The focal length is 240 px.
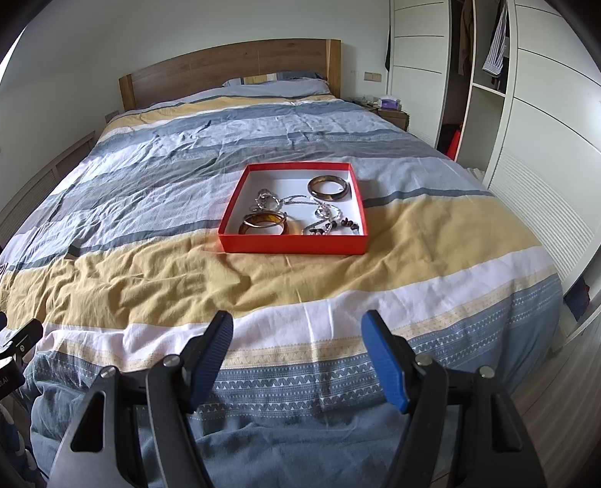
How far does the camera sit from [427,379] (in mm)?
61

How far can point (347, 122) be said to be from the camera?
2.759ft

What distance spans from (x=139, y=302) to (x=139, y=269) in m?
0.067

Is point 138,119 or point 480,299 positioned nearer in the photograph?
point 480,299

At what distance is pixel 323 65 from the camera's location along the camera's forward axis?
1498 millimetres

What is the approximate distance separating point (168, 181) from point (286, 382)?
52.3 cm

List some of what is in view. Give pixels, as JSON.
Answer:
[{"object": "thick grey-brown bangle", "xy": [329, 188]}, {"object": "wide amber bangle", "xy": [263, 223]}]

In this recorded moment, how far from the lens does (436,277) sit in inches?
10.85

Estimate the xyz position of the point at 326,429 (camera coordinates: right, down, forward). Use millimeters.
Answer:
(24, 166, 162)

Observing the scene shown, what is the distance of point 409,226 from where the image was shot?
1.121ft

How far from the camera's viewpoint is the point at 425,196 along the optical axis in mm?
398

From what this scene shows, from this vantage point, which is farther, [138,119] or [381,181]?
[138,119]

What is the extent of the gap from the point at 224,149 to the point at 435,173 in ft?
1.940

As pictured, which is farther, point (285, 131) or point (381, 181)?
point (285, 131)

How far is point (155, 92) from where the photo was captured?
1.347 m

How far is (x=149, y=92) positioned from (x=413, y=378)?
2218mm

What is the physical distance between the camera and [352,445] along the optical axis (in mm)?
148

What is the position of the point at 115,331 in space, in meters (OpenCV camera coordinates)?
(-0.239, 0.112, 0.219)
